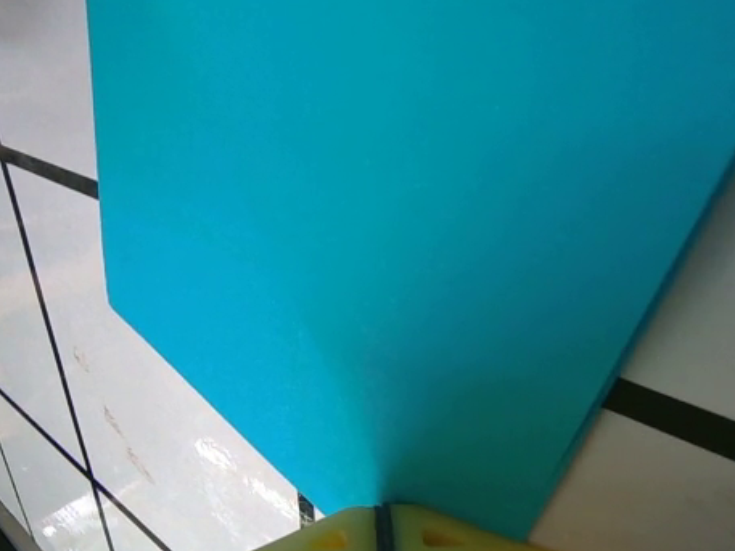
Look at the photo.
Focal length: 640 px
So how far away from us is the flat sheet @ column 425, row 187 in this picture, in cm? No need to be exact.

7 centimetres

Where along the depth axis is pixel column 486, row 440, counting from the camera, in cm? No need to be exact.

7 centimetres

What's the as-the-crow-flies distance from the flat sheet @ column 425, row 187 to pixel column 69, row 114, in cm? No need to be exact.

8 centimetres

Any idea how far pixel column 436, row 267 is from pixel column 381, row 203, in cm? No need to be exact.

1 centimetre

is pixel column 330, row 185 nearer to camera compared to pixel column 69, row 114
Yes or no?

yes

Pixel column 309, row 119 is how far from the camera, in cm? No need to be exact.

8 centimetres

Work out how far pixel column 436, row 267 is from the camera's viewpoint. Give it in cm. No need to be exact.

7 centimetres

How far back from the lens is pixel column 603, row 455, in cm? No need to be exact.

6 centimetres

